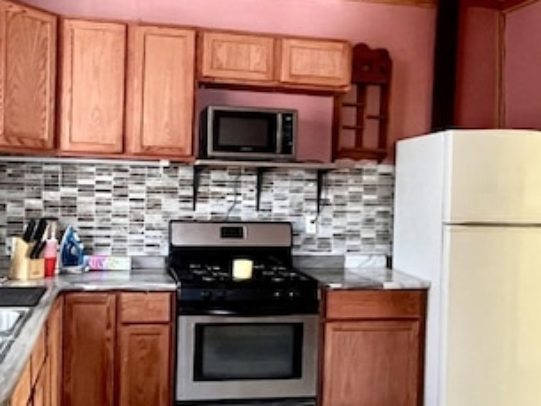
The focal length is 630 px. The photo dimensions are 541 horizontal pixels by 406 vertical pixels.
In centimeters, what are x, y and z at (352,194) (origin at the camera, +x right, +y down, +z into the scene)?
(51, -6, 404)

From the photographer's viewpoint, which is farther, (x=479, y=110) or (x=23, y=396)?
(x=479, y=110)

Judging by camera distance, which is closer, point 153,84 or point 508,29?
point 153,84

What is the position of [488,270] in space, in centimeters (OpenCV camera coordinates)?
(113, 35, 335)

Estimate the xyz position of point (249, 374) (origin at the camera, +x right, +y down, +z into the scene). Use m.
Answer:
(-0.11, 0.88, 3.24)

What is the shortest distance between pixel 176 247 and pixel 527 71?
7.95 ft

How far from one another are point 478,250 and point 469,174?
1.31 feet

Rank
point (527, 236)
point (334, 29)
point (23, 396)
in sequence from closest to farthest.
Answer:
point (23, 396)
point (527, 236)
point (334, 29)

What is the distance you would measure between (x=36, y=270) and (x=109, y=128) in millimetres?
840

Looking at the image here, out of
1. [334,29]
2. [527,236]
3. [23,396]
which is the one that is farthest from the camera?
[334,29]

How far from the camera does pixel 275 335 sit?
3279 millimetres

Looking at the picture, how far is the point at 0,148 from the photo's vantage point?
9.97ft

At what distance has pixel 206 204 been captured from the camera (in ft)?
12.5

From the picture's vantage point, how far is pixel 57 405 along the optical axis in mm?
2926

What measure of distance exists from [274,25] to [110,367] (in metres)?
2.22

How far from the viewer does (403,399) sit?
11.5 feet

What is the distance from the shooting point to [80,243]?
3608 mm

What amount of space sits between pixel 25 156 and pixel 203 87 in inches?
43.1

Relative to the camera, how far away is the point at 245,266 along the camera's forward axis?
3.41 metres

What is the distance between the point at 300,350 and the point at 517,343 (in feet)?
3.77

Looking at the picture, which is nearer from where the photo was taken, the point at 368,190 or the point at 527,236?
the point at 527,236

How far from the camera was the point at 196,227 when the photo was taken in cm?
369

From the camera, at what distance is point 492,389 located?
11.1ft
